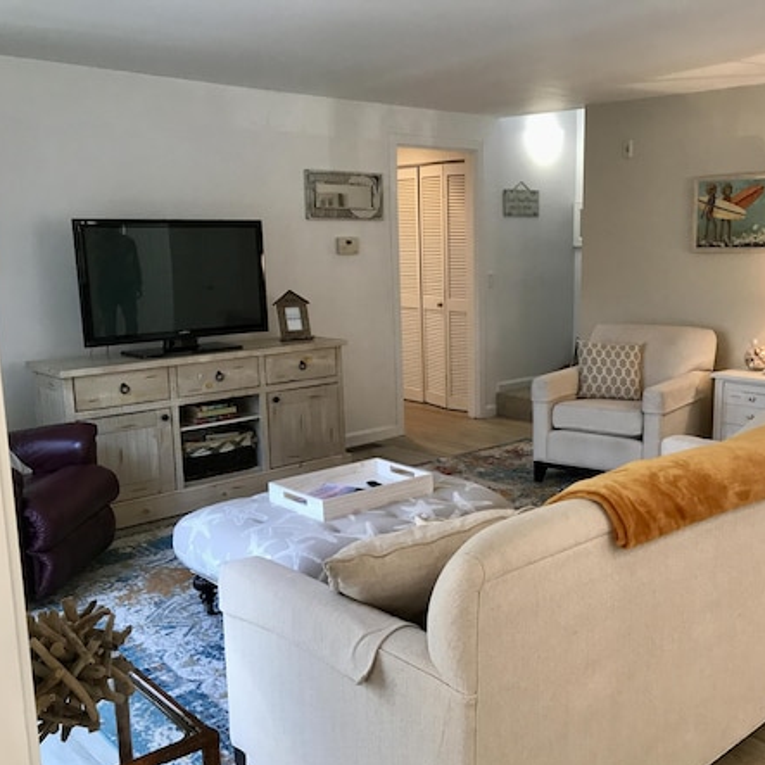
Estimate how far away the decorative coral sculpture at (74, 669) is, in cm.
137.6
